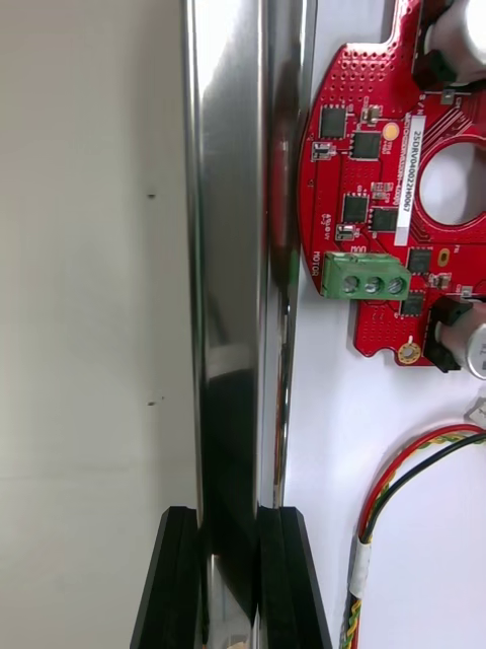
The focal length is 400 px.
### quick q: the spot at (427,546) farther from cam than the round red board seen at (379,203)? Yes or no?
yes

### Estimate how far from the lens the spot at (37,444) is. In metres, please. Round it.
Looks like 0.13 metres.

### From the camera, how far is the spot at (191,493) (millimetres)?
Roughly 143 millimetres from the viewpoint.

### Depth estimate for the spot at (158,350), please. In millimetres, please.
Approximately 125 millimetres.

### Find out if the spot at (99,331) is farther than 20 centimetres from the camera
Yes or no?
no

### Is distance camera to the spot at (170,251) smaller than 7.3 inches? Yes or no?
yes

